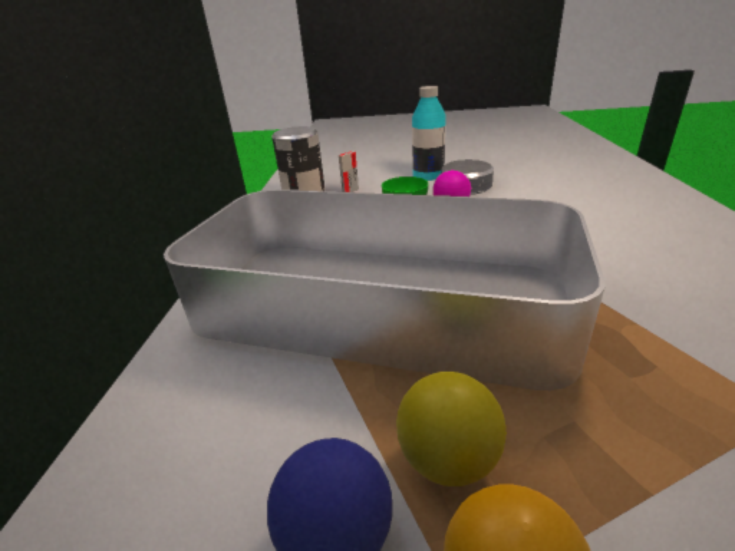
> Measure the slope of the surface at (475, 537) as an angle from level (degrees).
38°
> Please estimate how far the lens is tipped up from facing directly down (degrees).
58°
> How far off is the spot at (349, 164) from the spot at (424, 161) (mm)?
135 mm
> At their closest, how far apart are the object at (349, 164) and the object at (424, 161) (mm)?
110 mm
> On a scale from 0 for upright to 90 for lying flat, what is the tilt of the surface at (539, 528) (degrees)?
81°
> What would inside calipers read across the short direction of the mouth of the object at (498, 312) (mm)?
181 mm
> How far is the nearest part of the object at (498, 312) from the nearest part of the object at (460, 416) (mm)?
42 mm
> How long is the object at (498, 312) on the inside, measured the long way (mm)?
369 mm
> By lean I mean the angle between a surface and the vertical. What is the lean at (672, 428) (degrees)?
90°
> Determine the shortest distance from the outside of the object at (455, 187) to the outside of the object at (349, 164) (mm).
151 mm
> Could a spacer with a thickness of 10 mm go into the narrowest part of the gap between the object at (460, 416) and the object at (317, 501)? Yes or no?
yes
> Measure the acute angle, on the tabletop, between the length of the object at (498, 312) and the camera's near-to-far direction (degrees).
71°
